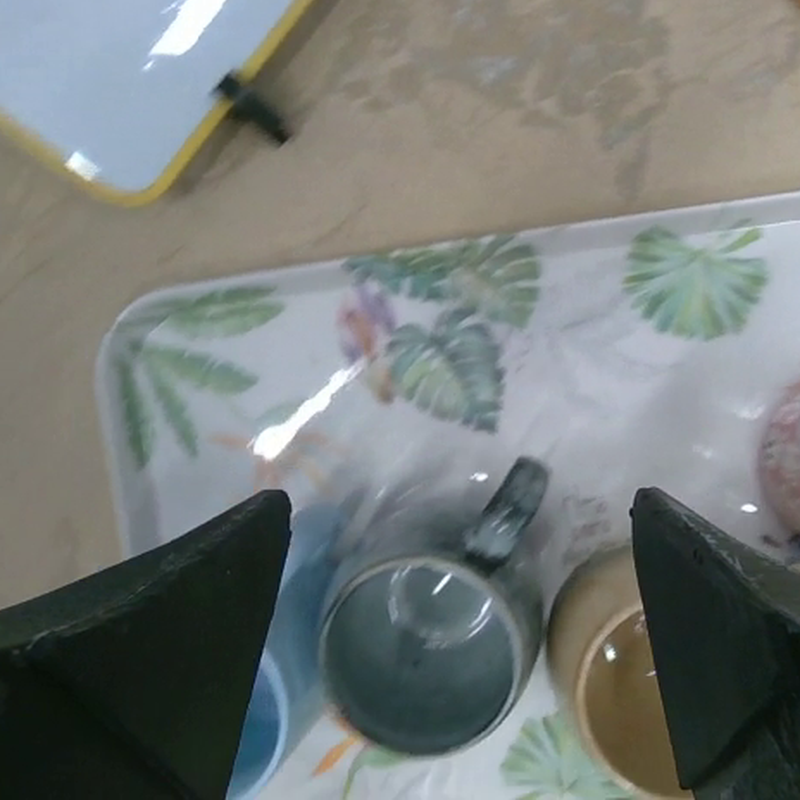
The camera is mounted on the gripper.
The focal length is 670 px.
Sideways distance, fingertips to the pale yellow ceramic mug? 4.9 cm to the right
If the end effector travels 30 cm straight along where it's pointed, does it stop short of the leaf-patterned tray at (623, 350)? nope
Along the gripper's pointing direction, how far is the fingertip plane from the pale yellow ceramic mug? 1.7 cm
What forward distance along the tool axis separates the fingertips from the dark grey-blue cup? 6.2 cm
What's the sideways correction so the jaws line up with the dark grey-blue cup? 2.4 cm to the left
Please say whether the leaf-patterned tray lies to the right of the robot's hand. yep
